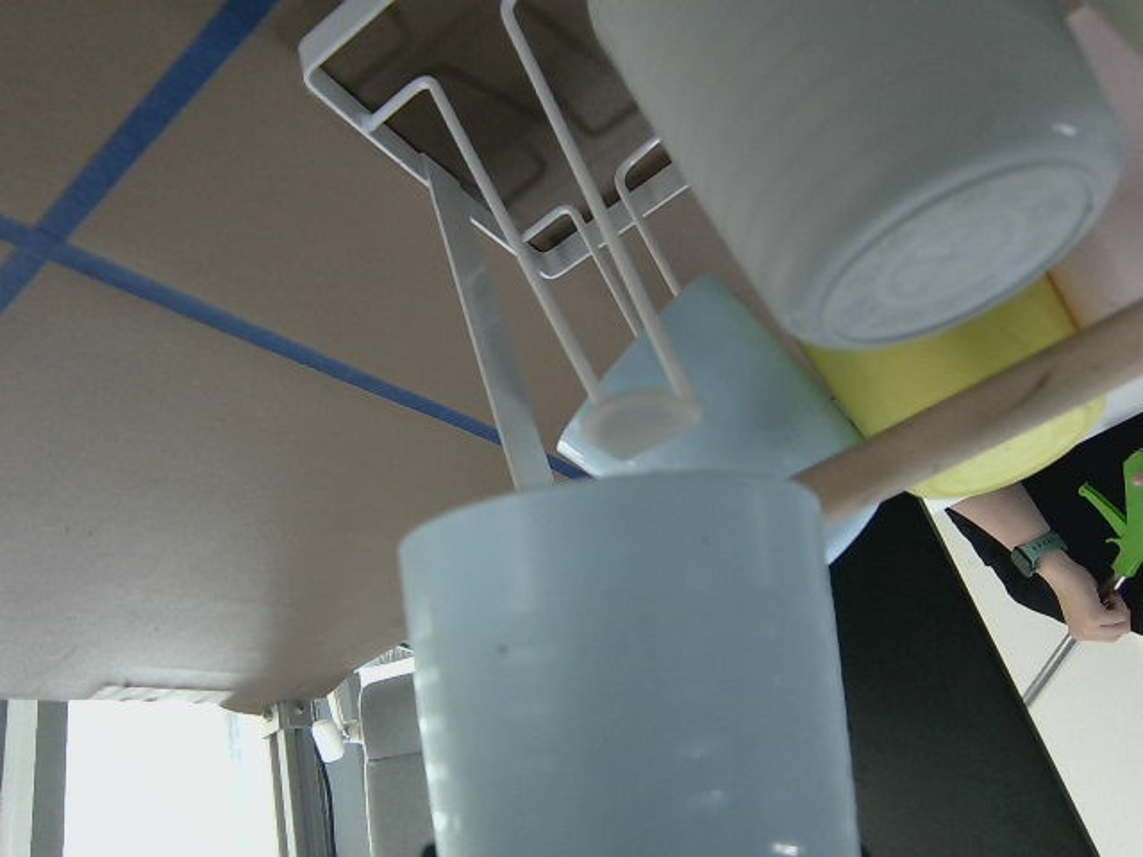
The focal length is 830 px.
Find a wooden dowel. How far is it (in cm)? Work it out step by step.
Pixel: (1097, 361)
Opposite edges: (969, 389), (996, 443)
Apparent size = √((996 − 969)² + (443 − 389)²) = 60 px
True size ≈ 1.2 cm
Depth = focal length × true size ÷ apparent size = 830 × 1.2 ÷ 60 = 16.6 cm
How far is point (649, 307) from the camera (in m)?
0.18
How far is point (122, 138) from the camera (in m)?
0.25
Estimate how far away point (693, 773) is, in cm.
10.2
